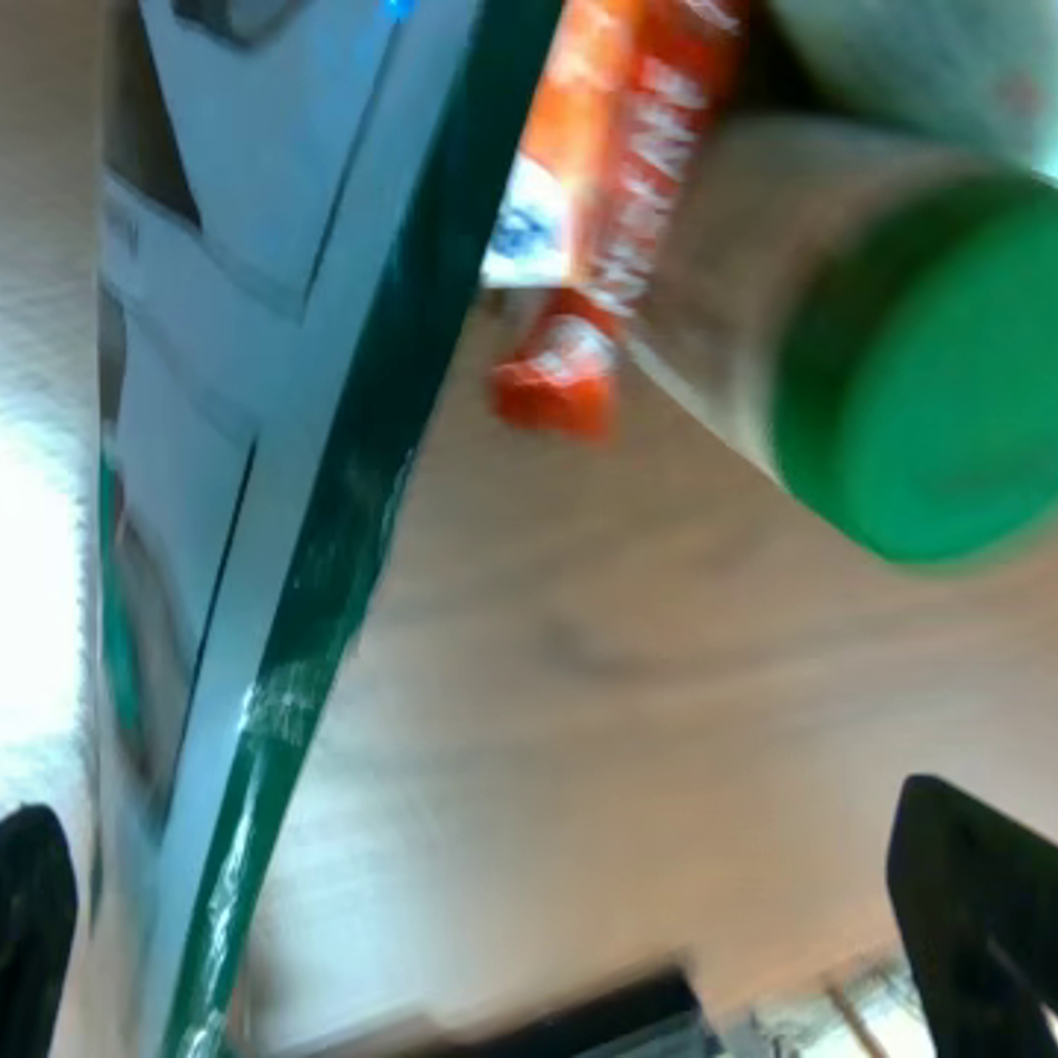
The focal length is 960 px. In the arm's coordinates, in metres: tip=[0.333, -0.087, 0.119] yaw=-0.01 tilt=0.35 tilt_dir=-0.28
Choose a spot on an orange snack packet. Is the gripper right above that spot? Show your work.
Orange snack packet: at (556, 380)
Spot straight below the gripper: (254, 394)
Gap right in the picture ≈ 0.066 m
Gap up in the picture ≈ -0.001 m
Picture right, in the arm's axes = (cos(yaw), sin(yaw)) = (cos(-0.01), sin(-0.01)) = (1.000, -0.010)
Picture up, in the arm's axes = (-sin(yaw), cos(yaw)) = (0.010, 1.000)
Move = gap right × picture right + gap up × picture up = 0.066 × (1.000, -0.010) + (-0.001) × (0.010, 1.000) = (0.066, -0.002) m
Target = tip + move = (0.333, -0.087) + (0.066, -0.002) = (0.399, -0.089) m
Length of the move = √(0.066² + (-0.002)²) = 0.066 m
Lined up (within 0.02 m)? 0.066 ≥ 0.02, so no
